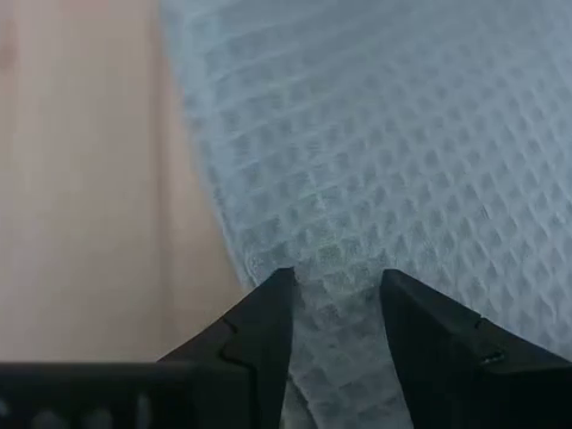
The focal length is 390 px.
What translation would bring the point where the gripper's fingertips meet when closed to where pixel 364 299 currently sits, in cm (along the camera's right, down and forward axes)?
(0.7, 0.5, 0.1)

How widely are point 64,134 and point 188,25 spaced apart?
0.162ft

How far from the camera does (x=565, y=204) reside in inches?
4.70

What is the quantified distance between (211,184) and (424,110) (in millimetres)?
71

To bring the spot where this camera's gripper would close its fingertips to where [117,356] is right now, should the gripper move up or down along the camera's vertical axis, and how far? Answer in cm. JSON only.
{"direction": "down", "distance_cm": 1.8}

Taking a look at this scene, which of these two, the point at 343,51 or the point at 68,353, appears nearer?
the point at 68,353

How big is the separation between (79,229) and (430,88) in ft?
0.376

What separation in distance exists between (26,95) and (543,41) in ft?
0.551

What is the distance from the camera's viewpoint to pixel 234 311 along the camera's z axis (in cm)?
7.7

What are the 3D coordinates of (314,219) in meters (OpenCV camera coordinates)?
(0.008, 0.002, 0.112)

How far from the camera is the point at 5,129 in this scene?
0.366 feet

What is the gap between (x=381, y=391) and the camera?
0.105 metres

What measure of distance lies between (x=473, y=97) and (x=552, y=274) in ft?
0.203

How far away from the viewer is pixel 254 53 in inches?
4.73

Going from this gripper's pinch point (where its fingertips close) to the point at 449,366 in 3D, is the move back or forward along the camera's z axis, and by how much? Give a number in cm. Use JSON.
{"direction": "back", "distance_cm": 4.3}

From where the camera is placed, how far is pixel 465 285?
0.112m

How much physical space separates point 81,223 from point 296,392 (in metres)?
0.075

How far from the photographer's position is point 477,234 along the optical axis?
0.115 metres

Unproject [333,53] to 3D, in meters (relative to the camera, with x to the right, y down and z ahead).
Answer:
(0.015, -0.052, 0.122)

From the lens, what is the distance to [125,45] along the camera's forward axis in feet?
0.390

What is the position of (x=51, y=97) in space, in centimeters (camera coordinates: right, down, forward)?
(-6.8, -3.4, 11.4)

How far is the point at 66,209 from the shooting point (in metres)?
0.109

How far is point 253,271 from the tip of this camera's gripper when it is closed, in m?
0.025
